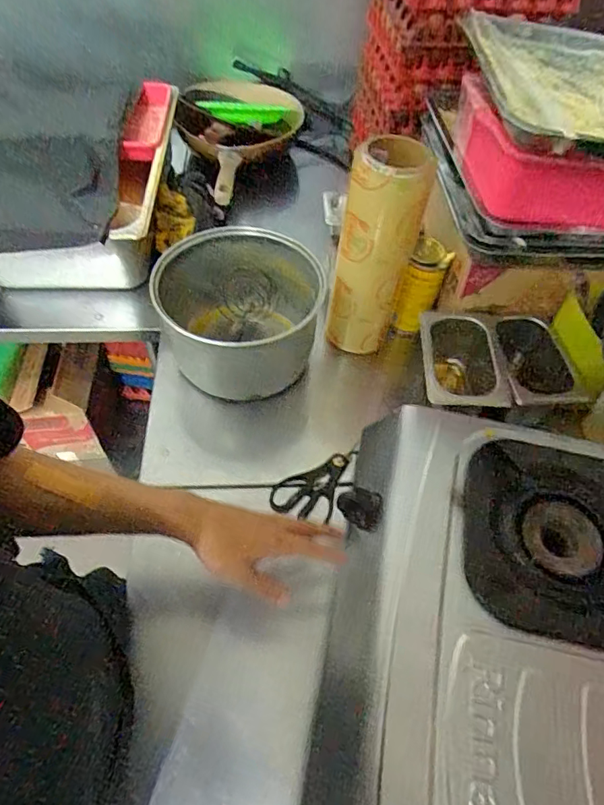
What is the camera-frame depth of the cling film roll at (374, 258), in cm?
74.6
